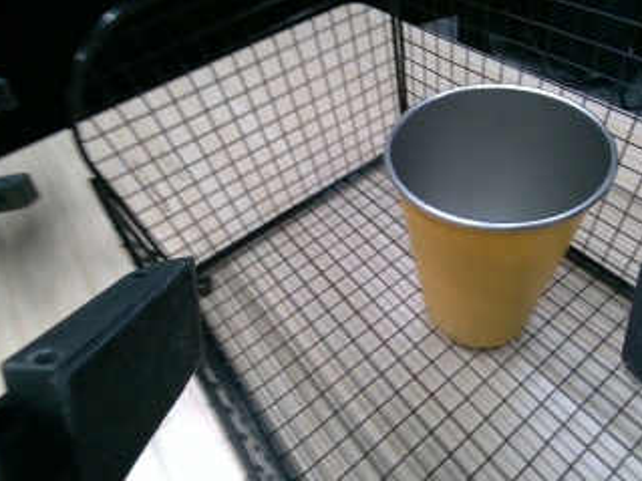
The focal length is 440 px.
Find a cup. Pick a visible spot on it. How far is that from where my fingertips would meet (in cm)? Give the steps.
Where the fingertips would meet: pixel (402, 264), depth ≈ 11.2 cm
Cup: pixel (500, 153), depth ≈ 21.6 cm
Forward = object depth - fingertip depth = 21.6 - 11.2 = 10.4 cm
Right of the fingertips ≈ 5.7 cm
Down from the fingertips ≈ -4.9 cm
Straight-line distance = √(forward² + right² + down²) = √(10.4² + 5.7² + (-4.9)²) = 12.8 cm
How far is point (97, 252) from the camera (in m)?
0.33
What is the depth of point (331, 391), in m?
0.23
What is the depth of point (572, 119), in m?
0.18
